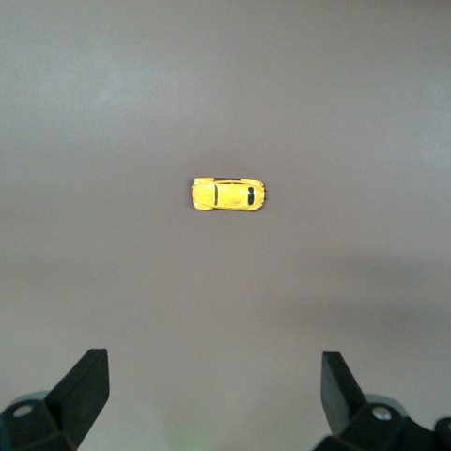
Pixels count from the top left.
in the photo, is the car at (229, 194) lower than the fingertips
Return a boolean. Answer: false
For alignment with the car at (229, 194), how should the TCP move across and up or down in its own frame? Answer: left by 0.3 centimetres / up by 6.4 centimetres
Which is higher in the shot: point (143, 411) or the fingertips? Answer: the fingertips
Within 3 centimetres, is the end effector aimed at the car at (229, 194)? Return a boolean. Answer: false
